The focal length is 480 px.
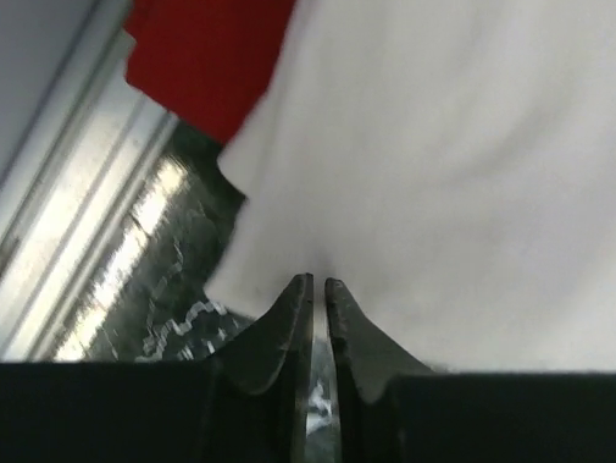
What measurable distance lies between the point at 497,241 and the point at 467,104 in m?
0.049

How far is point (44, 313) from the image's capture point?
7.43 inches

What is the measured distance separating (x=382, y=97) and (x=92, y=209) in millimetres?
115

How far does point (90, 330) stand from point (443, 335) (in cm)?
13.8

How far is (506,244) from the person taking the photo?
16.5cm

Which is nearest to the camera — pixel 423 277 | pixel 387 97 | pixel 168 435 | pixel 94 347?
pixel 168 435

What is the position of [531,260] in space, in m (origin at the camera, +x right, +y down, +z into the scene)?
(0.080, 0.010, 0.167)

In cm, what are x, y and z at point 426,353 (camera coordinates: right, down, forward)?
(4.4, 4.6, 17.7)

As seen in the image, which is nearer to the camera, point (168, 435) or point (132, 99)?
point (168, 435)

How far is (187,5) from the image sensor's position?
14.4 cm

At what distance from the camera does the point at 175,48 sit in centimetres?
14.7

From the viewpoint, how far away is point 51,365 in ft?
0.117

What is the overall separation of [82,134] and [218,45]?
0.064m

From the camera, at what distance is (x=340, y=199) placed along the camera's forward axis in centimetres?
15.6

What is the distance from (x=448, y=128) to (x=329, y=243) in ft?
0.176

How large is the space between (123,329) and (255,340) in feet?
0.393

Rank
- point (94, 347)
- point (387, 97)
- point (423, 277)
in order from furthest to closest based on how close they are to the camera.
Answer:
point (94, 347) > point (423, 277) > point (387, 97)

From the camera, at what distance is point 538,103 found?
15.0 cm

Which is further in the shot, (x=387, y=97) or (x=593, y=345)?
(x=593, y=345)

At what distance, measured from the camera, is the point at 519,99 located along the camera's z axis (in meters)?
0.150

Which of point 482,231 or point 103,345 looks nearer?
point 482,231

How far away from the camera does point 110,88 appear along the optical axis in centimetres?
17.1

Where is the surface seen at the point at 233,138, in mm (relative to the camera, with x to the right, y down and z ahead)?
(-24, -30, 154)
